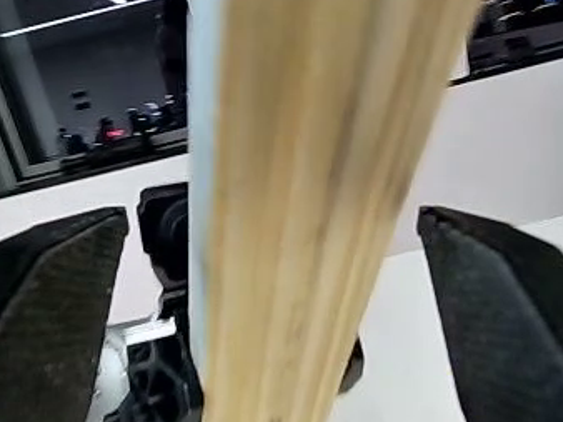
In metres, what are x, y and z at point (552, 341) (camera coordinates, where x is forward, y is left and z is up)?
(0.061, -0.032, -0.015)

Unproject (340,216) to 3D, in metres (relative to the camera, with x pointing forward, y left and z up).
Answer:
(0.094, -0.011, -0.001)

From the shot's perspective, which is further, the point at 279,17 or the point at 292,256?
the point at 292,256

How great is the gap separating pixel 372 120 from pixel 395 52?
0.038ft

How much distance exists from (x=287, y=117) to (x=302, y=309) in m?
0.049

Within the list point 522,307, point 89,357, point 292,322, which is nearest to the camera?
point 522,307

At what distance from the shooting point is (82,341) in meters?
0.086

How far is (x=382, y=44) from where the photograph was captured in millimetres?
75

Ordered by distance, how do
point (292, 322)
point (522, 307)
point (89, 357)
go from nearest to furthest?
point (522, 307), point (89, 357), point (292, 322)

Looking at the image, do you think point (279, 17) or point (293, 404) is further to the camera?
point (293, 404)

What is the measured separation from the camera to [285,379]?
0.131m

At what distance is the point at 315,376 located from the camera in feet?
0.433

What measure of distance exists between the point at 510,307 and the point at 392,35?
42 millimetres

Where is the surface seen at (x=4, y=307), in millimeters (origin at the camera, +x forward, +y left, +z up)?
(65, 35, -12)

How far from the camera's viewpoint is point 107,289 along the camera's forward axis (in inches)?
3.80

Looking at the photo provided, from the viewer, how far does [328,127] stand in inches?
3.24

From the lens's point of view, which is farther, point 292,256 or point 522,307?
point 292,256

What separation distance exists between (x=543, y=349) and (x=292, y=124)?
47 millimetres

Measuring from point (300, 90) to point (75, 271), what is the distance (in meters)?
0.046

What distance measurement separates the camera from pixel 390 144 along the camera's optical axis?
0.284ft

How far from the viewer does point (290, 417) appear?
0.144 metres

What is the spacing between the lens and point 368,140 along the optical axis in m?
0.085
